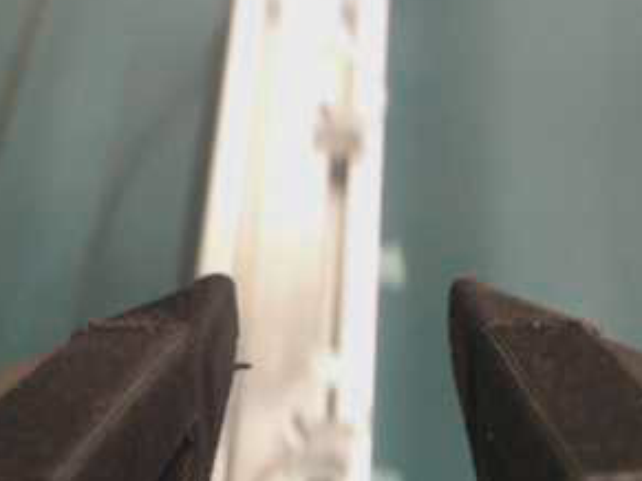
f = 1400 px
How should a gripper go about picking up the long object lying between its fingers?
Close the fingers gently on its two long sides, keeping it centred between them, and lift slowly so it doesn't tip.
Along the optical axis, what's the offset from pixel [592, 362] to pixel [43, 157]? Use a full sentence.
Depth-wise, pixel [43, 157] exceeds pixel [592, 362] by 41.8cm.
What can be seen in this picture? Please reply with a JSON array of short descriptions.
["long pale metallic strip", "left gripper finger", "right gripper finger", "flat background surface"]
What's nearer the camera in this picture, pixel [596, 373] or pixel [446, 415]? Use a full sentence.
Between pixel [596, 373] and pixel [446, 415], the one more in the foreground is pixel [596, 373].
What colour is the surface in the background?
It is a muted blue-green, close to teal grey.
